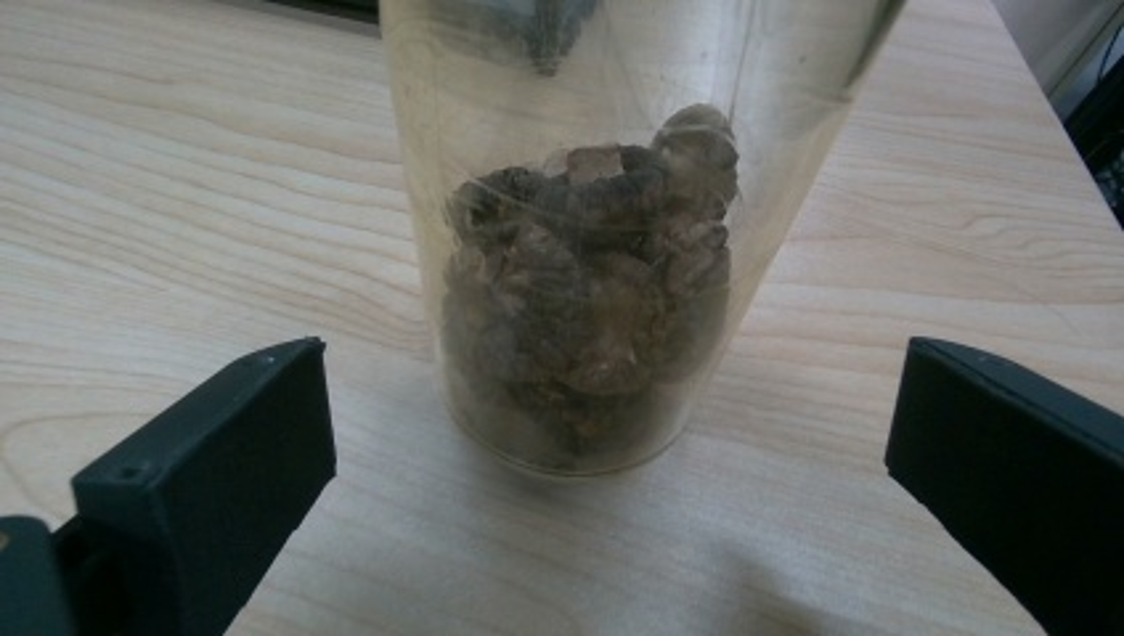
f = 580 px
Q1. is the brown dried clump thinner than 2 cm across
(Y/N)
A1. N

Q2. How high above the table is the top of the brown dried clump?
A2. 7.6 cm

